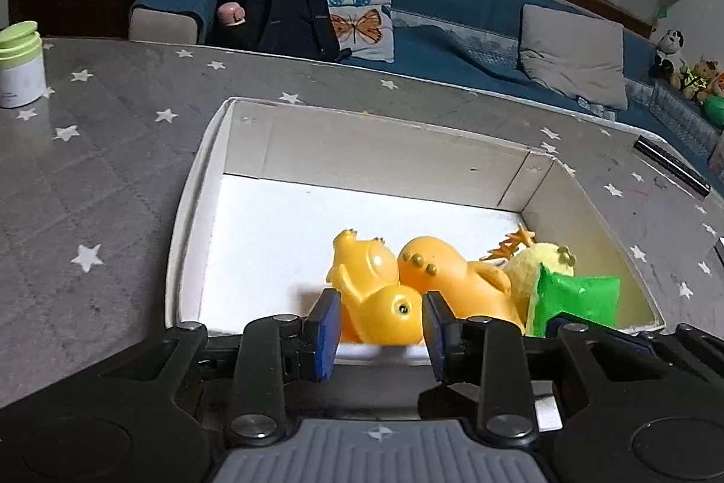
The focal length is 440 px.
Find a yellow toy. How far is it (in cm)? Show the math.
Position in the image: (472, 289)
Edges: (400, 254), (516, 310)
Size in the image = sqrt((516 - 400)^2 + (310 - 254)^2) = 129 px
True size: about 7.8 cm
Depth = focal length * true size / size in the image = 440 * 7.8 / 129 = 26.6 cm
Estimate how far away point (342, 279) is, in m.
0.220
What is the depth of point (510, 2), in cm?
188.5
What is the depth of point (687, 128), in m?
1.893
